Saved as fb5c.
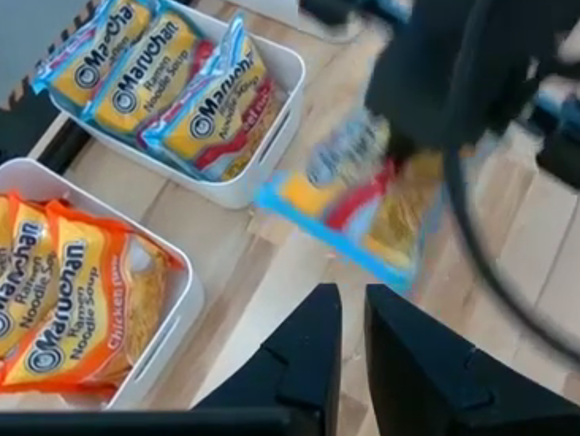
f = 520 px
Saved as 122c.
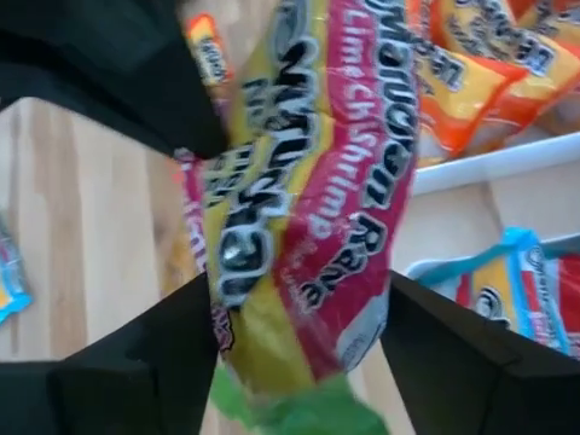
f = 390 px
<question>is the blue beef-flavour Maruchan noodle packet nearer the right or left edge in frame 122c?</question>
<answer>Right.</answer>
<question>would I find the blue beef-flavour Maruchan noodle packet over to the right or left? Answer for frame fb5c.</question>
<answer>Left.</answer>
